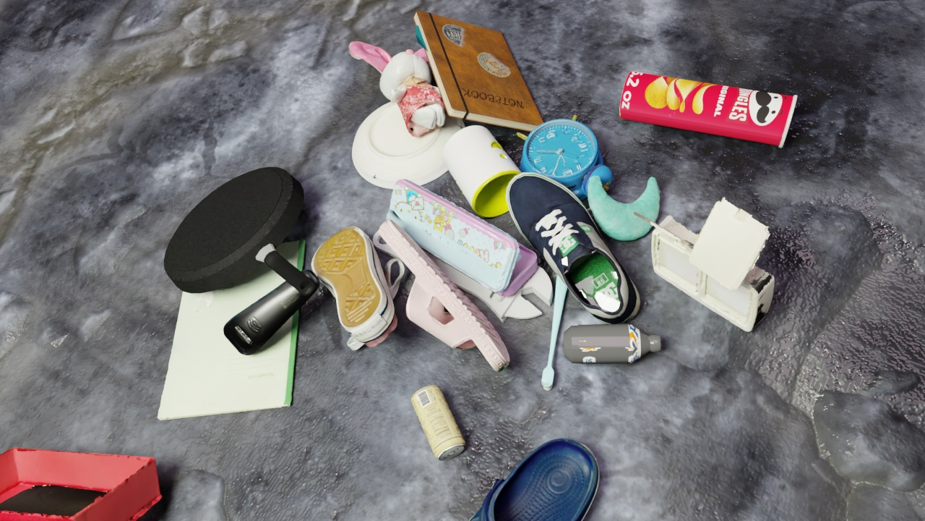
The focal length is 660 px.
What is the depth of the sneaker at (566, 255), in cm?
81.3
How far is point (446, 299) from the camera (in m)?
0.784
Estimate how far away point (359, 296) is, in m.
0.815
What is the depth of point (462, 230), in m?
0.829
